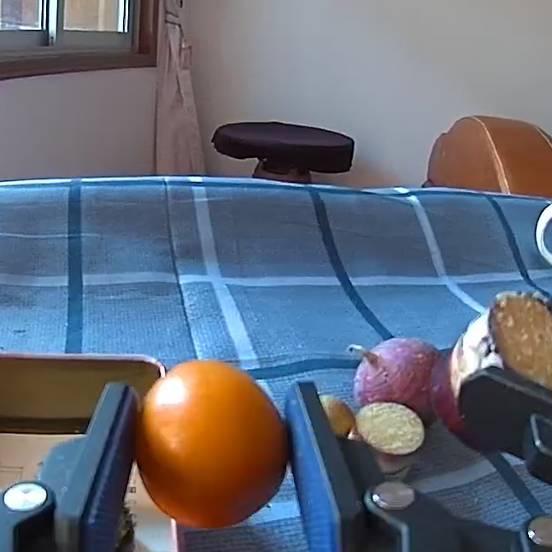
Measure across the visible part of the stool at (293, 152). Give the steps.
Physical span ~ 57.4 cm
Edge pixels: (213, 143), (351, 160)
Span in pixels = sqrt((351 - 213)**2 + (160 - 143)**2) = 139 px
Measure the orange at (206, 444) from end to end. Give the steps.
Physical span ~ 3.3 cm
Edge pixels: (145, 487), (270, 400)
Span in pixels = sqrt((270 - 145)**2 + (487 - 400)**2) = 152 px
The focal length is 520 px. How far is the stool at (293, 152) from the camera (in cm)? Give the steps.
Depth = focal length * physical span / span in pixels = 520 * 57.4 / 139 = 214.7 cm
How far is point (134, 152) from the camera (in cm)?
230.9
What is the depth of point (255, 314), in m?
0.347
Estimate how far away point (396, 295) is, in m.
0.397
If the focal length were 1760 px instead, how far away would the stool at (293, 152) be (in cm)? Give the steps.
Depth = focal length * physical span / span in pixels = 1760 * 57.4 / 139 = 726.8 cm
